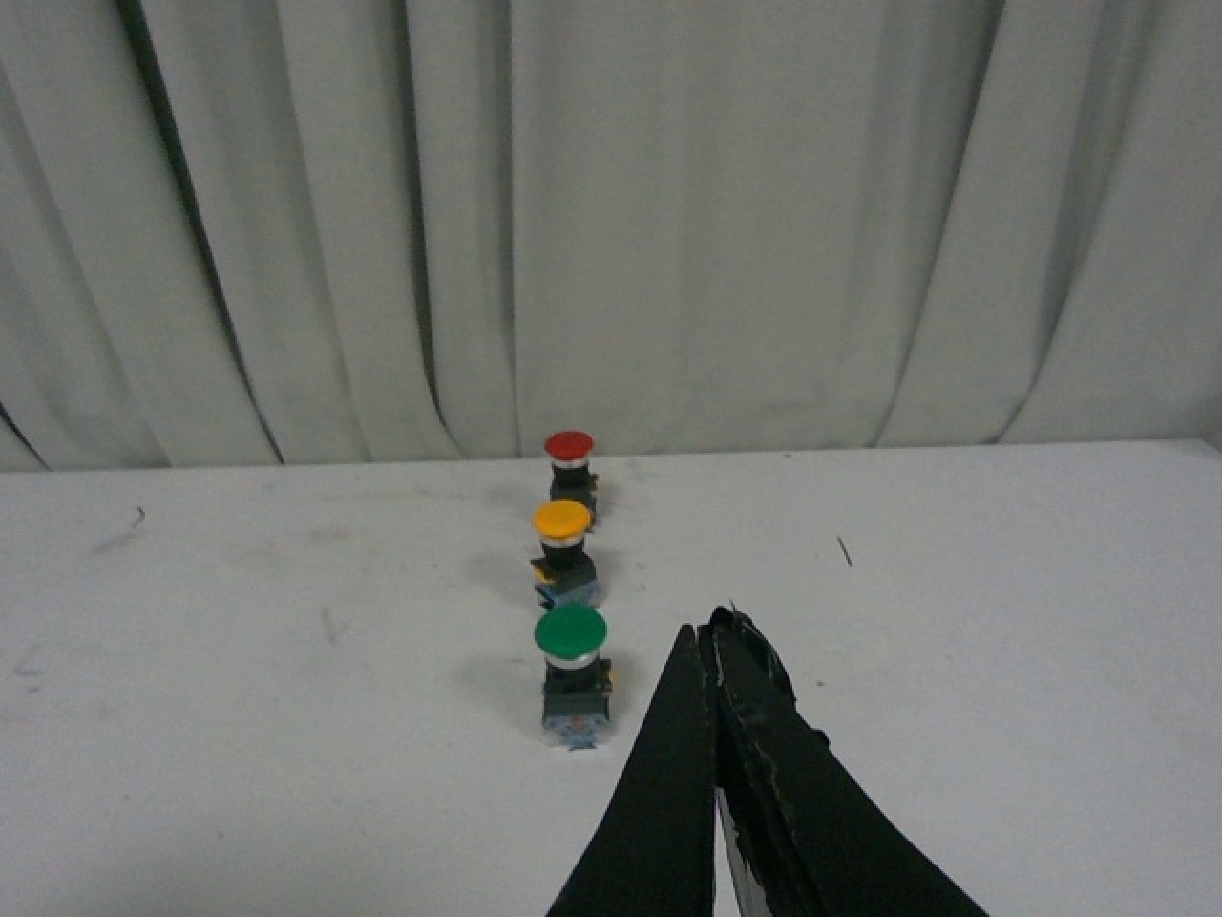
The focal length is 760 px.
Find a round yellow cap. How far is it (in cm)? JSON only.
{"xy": [562, 520], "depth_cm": 48.7}
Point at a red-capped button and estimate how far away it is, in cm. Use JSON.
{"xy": [569, 444], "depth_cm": 58.5}
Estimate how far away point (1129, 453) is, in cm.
70.0
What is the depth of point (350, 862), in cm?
37.0
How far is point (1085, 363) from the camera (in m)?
0.66
